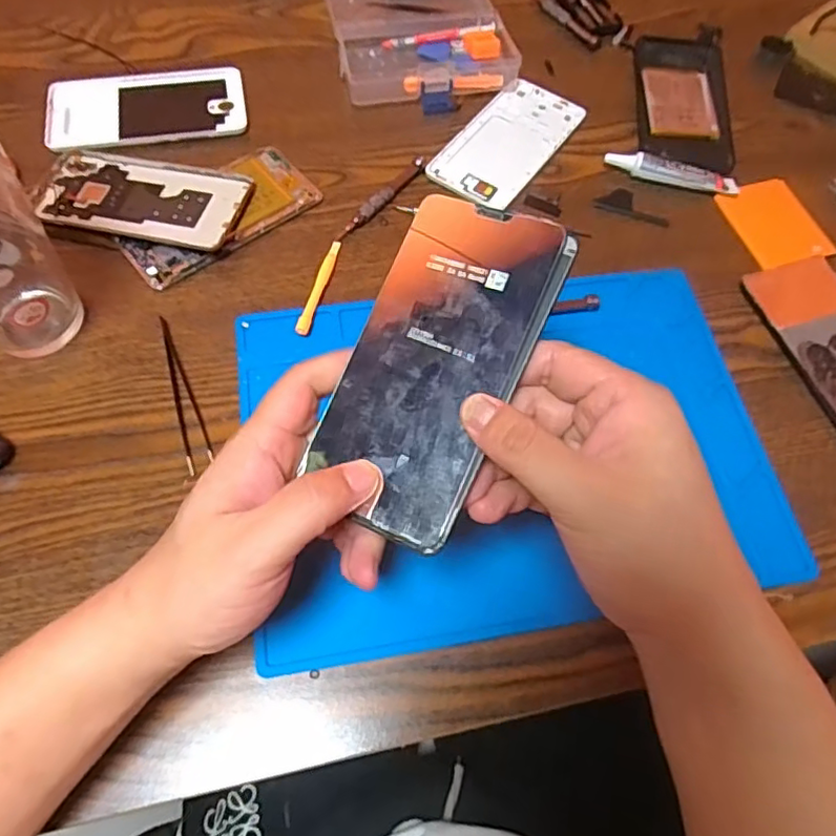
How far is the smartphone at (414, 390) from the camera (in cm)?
27.1
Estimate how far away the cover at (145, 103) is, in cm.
50.6
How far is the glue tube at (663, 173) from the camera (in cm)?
49.3
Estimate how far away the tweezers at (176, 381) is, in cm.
39.4
